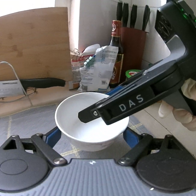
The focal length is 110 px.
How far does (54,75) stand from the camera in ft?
1.019

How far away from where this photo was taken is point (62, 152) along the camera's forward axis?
19.6 cm

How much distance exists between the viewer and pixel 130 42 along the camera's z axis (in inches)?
14.52

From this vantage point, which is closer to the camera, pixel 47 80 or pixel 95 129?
pixel 95 129

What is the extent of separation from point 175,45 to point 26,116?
0.348m

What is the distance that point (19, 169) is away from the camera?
39mm

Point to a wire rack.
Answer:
(3,78)

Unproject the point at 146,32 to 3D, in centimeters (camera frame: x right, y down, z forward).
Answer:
(19.5, -25.8, 36.0)

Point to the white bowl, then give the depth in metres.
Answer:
[88,129], 0.188 metres

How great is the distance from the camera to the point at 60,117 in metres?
0.170

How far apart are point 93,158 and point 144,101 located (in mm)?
164

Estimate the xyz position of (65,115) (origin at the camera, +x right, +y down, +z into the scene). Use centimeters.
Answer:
(-5.4, 2.9, 18.3)

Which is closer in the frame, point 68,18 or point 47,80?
point 47,80

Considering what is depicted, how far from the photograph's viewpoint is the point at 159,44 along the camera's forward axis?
1.174 feet

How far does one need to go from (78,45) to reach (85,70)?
0.126m

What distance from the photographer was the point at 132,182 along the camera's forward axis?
0.129 feet

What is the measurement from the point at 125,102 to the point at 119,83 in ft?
1.169

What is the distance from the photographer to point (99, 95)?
209 mm

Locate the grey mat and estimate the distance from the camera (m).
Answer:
[18, 128], 0.223 m

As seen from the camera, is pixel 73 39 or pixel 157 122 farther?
pixel 73 39
